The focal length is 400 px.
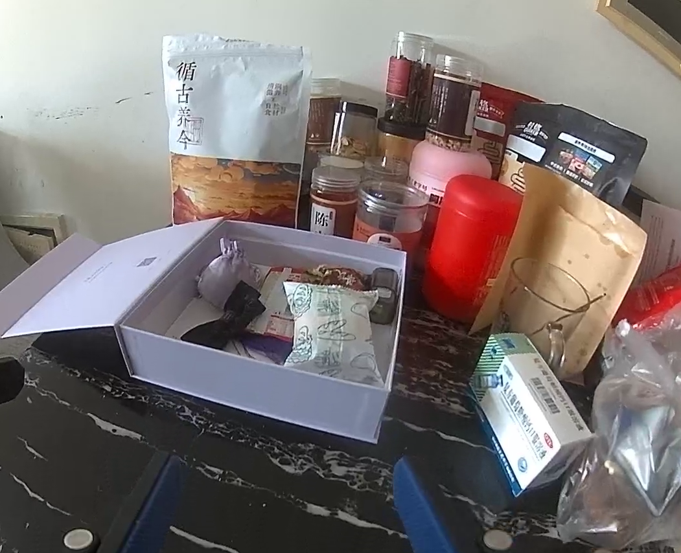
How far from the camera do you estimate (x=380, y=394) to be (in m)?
0.27

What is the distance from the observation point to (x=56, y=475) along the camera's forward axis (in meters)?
0.22

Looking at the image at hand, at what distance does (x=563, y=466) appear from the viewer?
0.26 m

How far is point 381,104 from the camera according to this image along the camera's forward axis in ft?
1.95

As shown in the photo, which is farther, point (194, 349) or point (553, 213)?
point (553, 213)

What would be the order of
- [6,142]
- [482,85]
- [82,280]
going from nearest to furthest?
[82,280]
[482,85]
[6,142]

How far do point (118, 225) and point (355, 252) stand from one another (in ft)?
2.05

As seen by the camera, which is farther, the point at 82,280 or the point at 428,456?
the point at 82,280

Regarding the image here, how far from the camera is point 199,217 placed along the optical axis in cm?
50.1

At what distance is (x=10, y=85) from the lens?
66.2 cm

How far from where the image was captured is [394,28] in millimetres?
527

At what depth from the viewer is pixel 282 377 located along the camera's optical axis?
0.28 meters

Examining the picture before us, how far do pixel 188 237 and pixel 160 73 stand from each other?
0.42 metres

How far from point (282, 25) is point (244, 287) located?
456 mm

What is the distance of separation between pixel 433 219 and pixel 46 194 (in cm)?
91.5

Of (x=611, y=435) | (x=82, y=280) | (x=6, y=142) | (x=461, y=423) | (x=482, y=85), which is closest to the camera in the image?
(x=611, y=435)

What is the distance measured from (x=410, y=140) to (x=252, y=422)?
43.2 cm

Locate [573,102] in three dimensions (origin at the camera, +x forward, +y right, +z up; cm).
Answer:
(49.9, 36.3, 28.4)

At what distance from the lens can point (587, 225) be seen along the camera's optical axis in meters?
0.35

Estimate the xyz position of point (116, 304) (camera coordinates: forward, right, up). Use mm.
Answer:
(319, -201, -19)

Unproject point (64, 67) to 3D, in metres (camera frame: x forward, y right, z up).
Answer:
(0.634, -0.565, 0.501)

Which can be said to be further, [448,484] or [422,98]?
[422,98]

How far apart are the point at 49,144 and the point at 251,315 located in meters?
0.79
